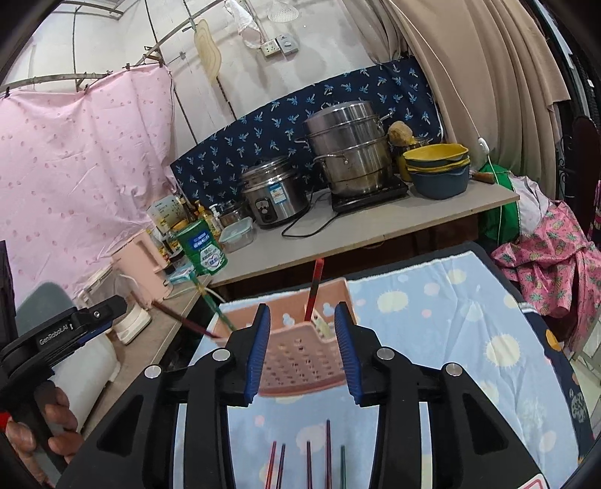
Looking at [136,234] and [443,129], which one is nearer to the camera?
[136,234]

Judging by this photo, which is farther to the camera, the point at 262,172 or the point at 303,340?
the point at 262,172

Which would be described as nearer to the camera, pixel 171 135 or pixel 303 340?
pixel 303 340

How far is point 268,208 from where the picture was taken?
2.970 ft

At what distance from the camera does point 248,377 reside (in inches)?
2.82

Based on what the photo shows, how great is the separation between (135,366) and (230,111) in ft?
4.085

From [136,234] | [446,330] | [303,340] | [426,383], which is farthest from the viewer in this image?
[136,234]

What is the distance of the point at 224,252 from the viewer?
0.908 m

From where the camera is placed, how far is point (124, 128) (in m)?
0.778

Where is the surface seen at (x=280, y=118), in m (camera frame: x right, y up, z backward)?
(-0.104, 0.640, -0.977)

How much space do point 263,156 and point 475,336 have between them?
3.680 ft

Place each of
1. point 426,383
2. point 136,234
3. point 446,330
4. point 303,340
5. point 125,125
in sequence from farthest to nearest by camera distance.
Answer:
point 125,125, point 136,234, point 446,330, point 303,340, point 426,383

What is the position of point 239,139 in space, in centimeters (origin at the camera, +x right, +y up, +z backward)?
(-31.3, 57.1, -104.8)

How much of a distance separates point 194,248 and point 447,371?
799 millimetres

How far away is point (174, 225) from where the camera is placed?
1110mm

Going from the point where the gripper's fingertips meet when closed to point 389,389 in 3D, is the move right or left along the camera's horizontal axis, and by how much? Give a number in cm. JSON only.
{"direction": "right", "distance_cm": 2.6}

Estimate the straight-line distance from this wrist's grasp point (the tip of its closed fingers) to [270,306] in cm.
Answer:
19.3

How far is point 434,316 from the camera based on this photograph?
341 millimetres

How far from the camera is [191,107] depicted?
3.473 feet

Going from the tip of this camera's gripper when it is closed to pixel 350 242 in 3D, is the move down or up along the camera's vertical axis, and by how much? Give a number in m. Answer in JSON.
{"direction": "up", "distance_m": 0.065}

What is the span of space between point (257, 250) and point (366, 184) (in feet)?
1.478

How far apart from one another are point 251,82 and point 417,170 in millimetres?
972

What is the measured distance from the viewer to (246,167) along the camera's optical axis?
113.5 centimetres

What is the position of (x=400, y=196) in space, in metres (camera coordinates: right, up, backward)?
(0.350, 0.198, -0.760)

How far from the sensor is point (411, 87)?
2.523 ft

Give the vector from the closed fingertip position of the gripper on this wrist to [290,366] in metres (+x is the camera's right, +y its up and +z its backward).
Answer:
(-0.016, -0.113, -0.153)

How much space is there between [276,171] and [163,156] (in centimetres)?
73.5
